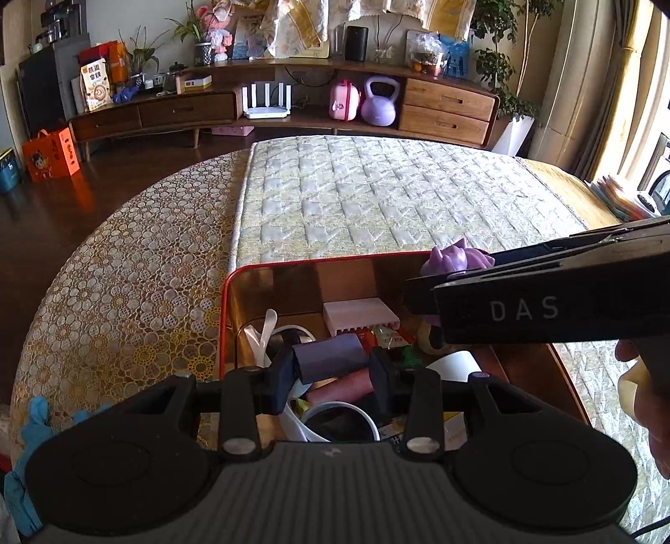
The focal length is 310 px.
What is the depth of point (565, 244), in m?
0.139
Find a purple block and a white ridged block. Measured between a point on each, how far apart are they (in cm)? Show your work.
Purple block: at (329, 356), depth ≈ 14.1 cm
White ridged block: at (360, 316), depth ≈ 19.8 cm
Offset in the image plane ≈ 2.3 cm
Depth offset = 19.8 - 14.1 = 5.7 cm
Straight-line distance = sqrt(offset in the image plane^2 + depth offset^2) = sqrt(2.3^2 + 5.7^2) = 6.1 cm
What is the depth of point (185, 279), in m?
0.254
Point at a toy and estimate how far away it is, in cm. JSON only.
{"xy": [457, 260], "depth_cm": 14.6}
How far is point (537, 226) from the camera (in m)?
0.357
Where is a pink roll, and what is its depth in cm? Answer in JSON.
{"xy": [341, 387], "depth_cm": 16.4}
